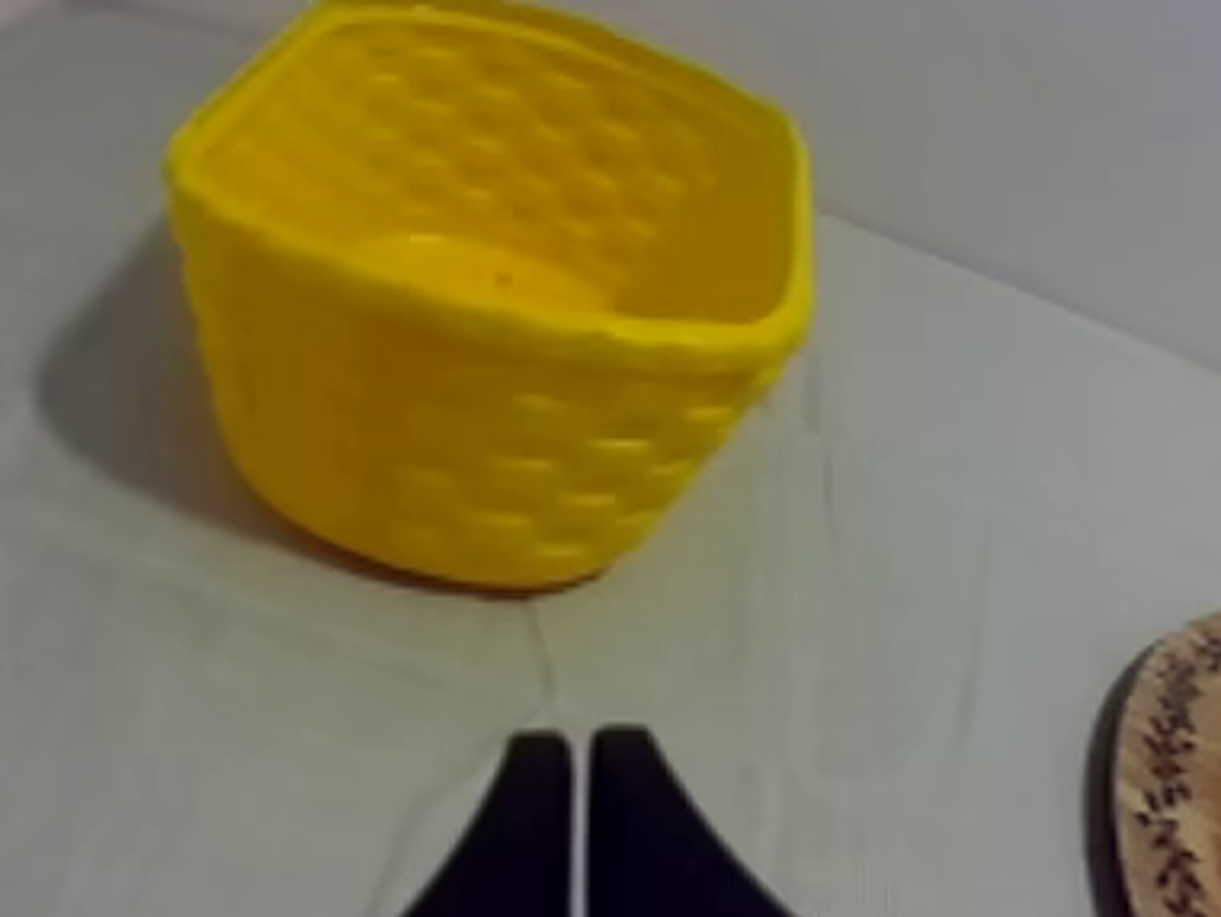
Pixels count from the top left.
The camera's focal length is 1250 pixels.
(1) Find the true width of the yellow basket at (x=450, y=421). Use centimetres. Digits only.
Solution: 17.9
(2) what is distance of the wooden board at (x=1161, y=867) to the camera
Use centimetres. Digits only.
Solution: 36.2
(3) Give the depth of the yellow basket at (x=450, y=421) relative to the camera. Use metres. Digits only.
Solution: 0.328
